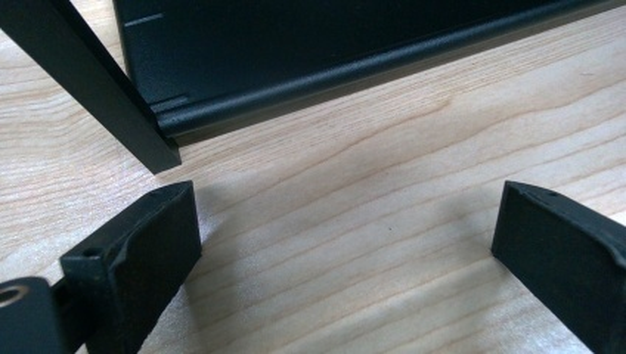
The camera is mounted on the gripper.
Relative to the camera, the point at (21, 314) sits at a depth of 5.0 centimeters.
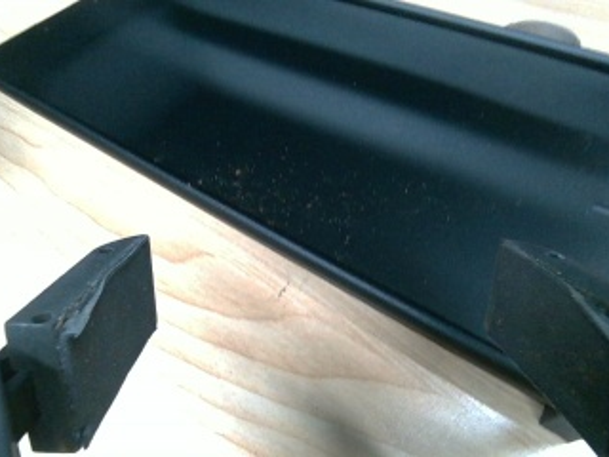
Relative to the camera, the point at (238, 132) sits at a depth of 20.3 centimeters.
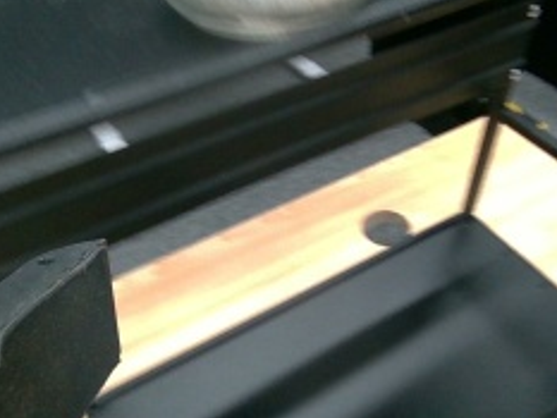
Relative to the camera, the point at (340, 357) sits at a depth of 38.9 centimeters.
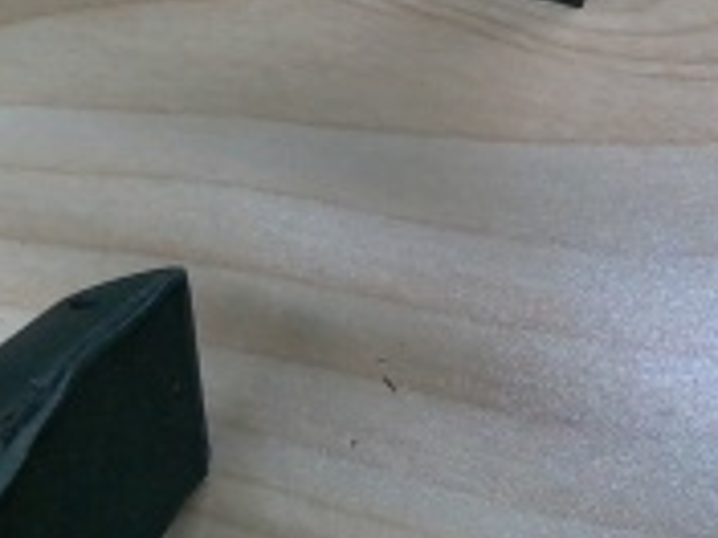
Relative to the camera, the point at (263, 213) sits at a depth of 6.9 centimeters.
